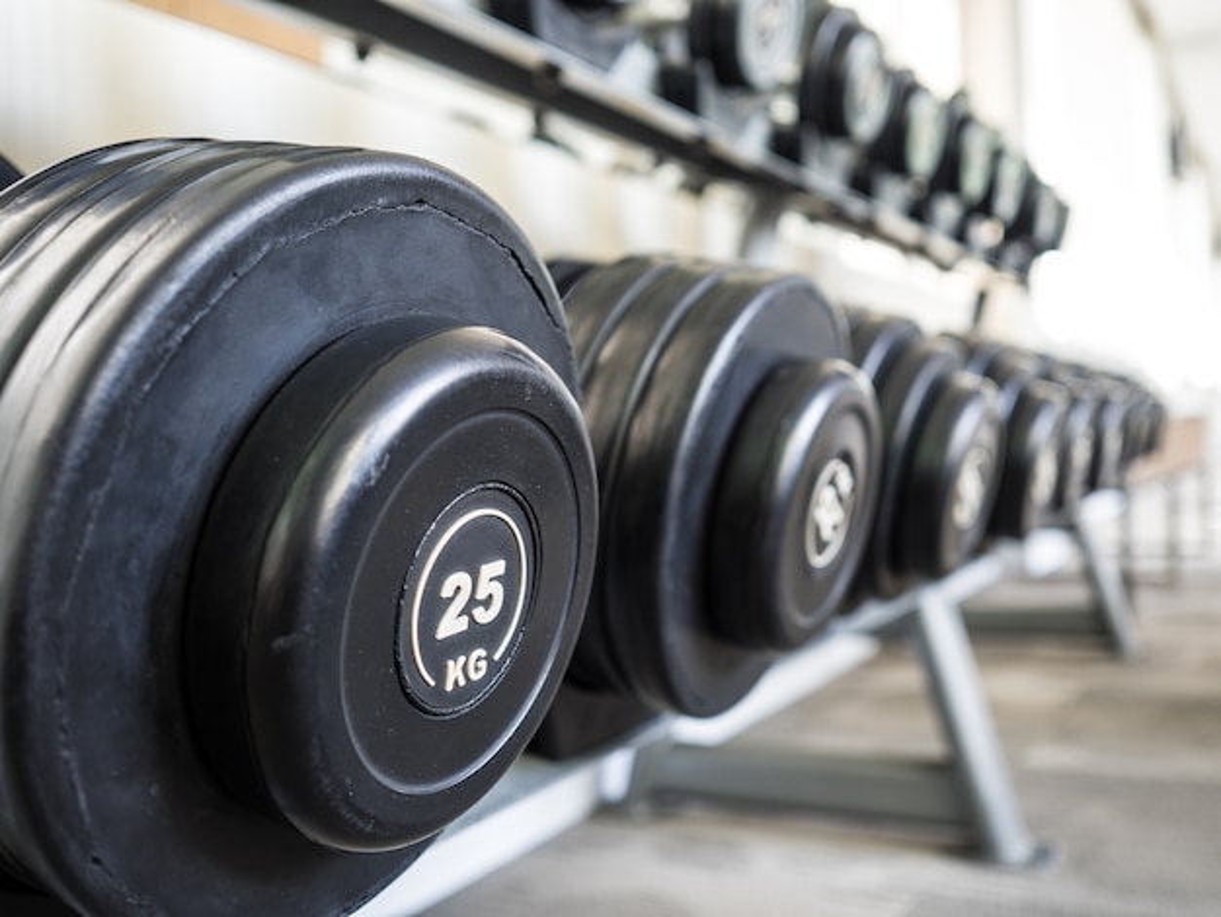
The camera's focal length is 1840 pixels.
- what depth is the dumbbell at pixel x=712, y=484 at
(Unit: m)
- 0.814 meters
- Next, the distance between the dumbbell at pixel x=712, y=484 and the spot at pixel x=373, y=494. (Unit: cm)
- 27.4 centimeters
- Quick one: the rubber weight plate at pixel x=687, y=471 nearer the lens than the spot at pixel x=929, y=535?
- yes
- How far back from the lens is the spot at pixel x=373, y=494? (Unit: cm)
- 56.8 centimeters
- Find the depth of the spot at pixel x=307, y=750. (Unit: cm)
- 56.1 centimeters
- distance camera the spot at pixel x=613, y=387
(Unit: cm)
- 79.1 centimeters
